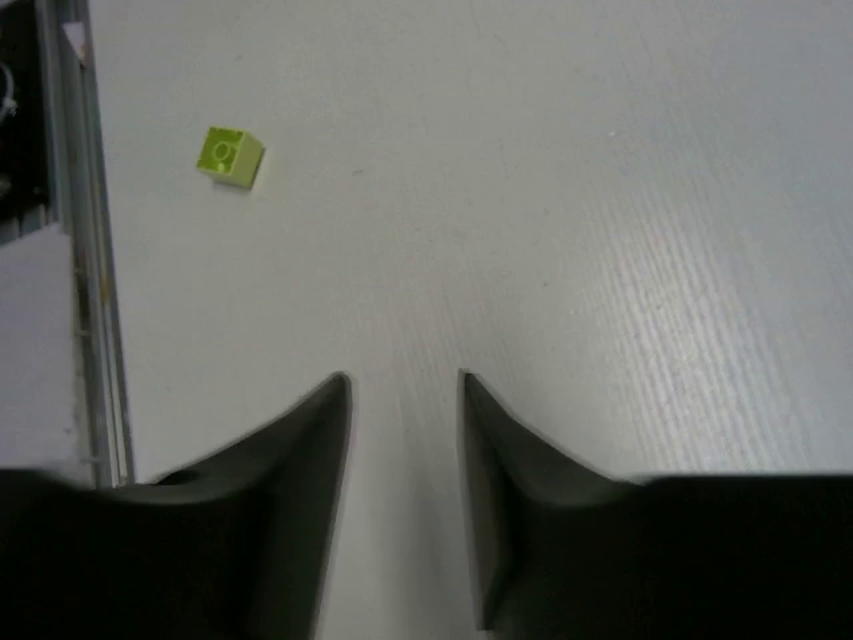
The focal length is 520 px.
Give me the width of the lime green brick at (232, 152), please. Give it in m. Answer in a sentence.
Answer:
Measured across, the lime green brick at (232, 152) comes to 0.038 m.
